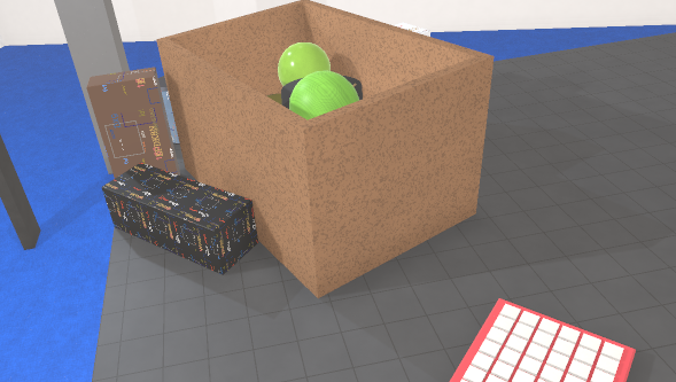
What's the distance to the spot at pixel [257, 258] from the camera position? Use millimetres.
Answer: approx. 710 mm
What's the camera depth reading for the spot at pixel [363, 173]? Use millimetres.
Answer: approx. 603 mm
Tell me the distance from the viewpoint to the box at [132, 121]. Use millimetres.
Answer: approx. 785 mm
